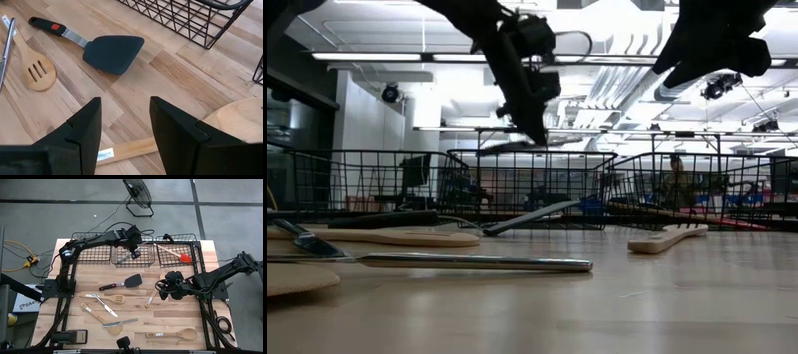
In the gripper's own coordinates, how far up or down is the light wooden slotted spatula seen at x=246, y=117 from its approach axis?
Down 8.9 centimeters
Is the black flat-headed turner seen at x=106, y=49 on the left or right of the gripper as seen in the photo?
Left
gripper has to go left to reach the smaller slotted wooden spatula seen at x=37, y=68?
Yes
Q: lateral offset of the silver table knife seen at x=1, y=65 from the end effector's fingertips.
Left 24.6 centimeters
